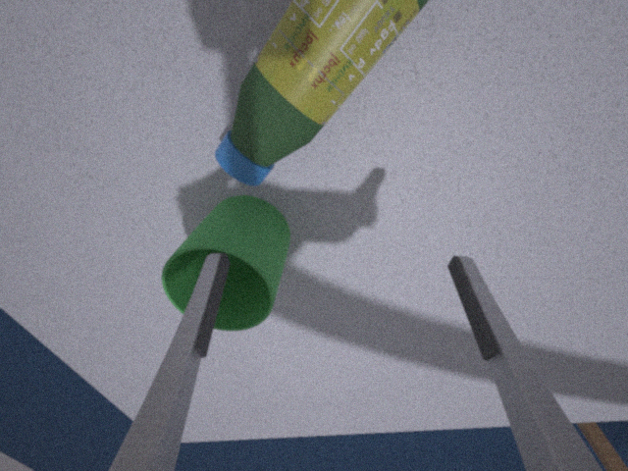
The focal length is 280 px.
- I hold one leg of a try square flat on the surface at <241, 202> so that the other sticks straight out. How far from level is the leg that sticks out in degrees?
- 1 deg.
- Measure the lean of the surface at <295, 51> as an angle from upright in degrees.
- 70 deg.
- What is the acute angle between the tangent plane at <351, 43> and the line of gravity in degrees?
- 68 deg.
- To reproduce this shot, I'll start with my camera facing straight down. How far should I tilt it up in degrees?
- 32 deg.
